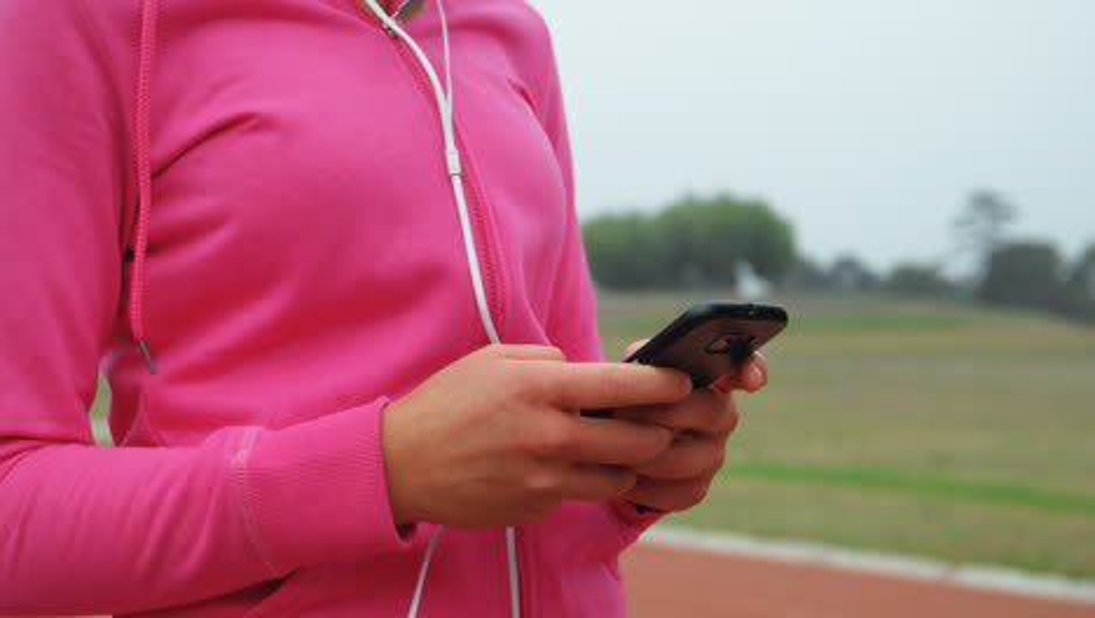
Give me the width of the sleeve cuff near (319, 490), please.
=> About 7.4 centimetres.
